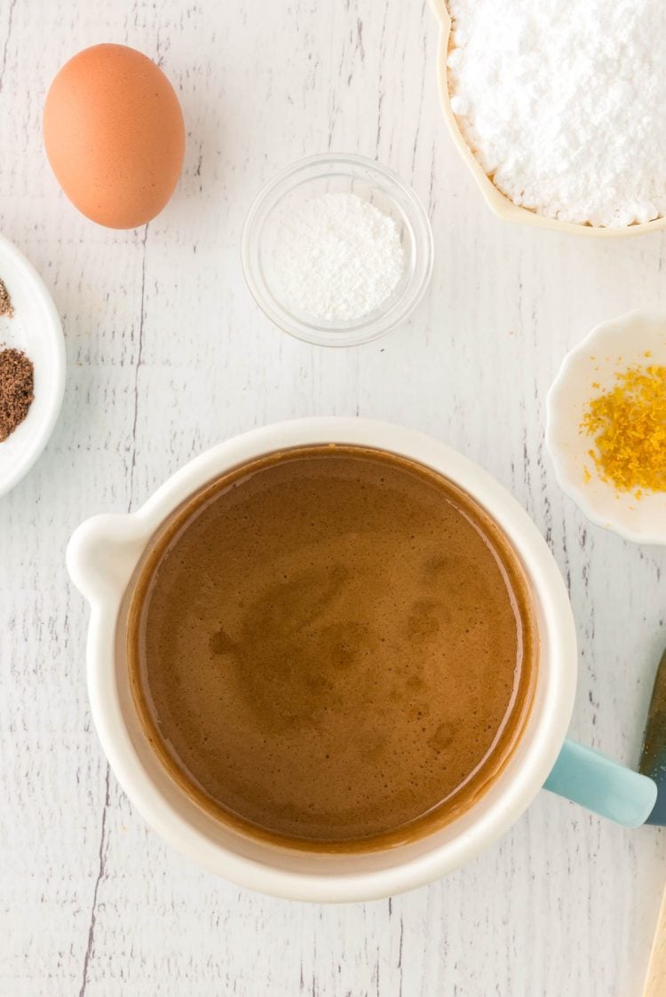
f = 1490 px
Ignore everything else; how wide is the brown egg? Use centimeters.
about 4.3 centimetres

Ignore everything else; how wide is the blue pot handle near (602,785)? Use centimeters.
about 1.5 centimetres

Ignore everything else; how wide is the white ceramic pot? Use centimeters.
about 13.7 centimetres

